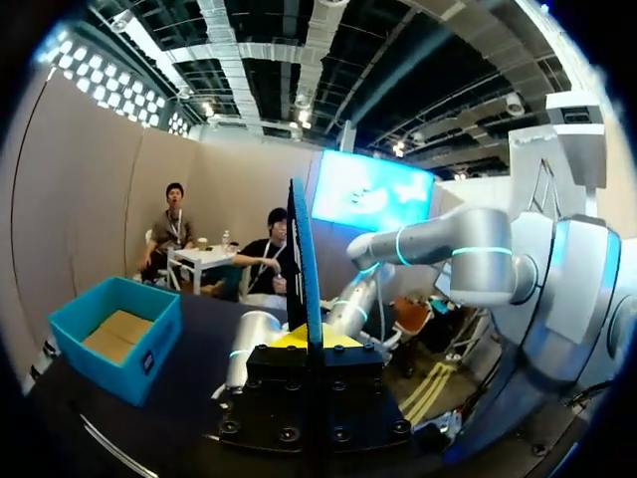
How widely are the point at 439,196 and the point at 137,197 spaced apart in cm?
340.2

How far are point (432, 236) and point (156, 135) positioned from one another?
8.299ft

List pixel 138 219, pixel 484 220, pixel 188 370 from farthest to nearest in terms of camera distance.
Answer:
pixel 138 219, pixel 188 370, pixel 484 220

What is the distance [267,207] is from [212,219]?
0.651m

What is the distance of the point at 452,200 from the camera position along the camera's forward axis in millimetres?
2236

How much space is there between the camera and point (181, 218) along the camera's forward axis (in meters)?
1.798

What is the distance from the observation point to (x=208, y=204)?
211.4cm

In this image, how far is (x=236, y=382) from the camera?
0.295 metres

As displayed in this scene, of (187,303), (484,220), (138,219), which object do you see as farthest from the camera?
(138,219)

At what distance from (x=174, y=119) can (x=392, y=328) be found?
804.0 centimetres

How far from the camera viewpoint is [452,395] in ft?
3.983

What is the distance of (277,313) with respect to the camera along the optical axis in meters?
0.906

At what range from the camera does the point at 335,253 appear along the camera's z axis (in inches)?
82.70

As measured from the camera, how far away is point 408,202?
170.0 cm

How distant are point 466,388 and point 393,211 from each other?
6.291ft

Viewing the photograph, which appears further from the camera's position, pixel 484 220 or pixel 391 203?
pixel 391 203

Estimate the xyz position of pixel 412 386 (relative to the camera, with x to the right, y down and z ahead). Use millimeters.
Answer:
(850, 1265, 1405)

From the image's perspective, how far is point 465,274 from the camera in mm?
277

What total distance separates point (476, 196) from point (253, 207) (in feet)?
9.277

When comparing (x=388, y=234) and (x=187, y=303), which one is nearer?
(x=388, y=234)

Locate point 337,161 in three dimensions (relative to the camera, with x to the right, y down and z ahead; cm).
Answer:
(18.9, -72.3, 175.2)

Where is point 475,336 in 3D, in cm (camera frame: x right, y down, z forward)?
(178.2, 103.4, 169.5)

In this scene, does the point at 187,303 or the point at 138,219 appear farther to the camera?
the point at 138,219
